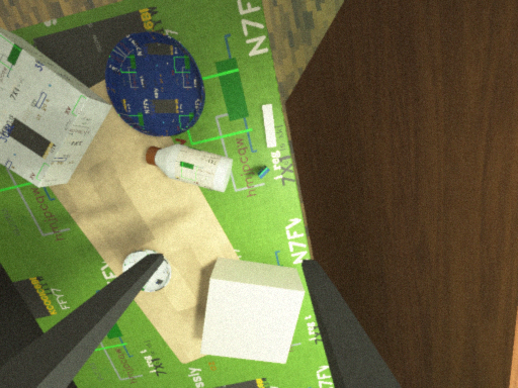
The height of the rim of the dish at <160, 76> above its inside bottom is 20 millimeters.
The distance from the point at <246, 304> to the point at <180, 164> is 253 millimeters.
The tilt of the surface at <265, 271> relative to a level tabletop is 90°.
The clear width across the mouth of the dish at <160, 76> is 139 millimeters.
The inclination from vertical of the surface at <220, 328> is 90°.
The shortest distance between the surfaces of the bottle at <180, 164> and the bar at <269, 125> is 63 millimeters.
